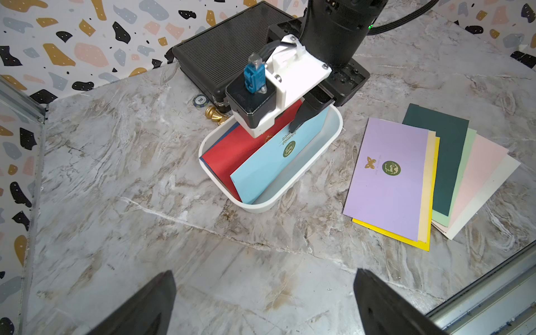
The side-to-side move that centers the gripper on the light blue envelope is 2 millimetres left.
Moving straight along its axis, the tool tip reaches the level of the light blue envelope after 200 millimetres.
